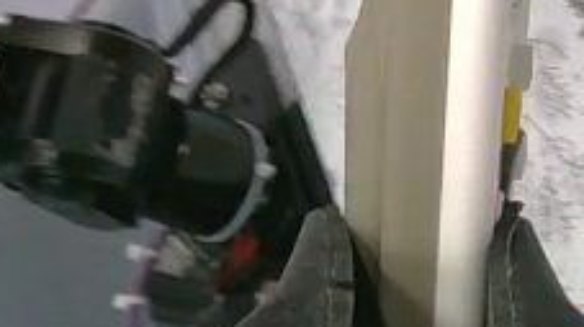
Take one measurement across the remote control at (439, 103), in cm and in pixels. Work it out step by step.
Physical size ≈ 2.2 cm
Edges: (345, 99), (520, 108)
Apparent size = sqrt((520 - 345)^2 + (108 - 99)^2) = 175 px
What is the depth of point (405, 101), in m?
0.12
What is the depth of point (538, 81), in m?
0.42
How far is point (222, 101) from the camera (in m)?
0.57
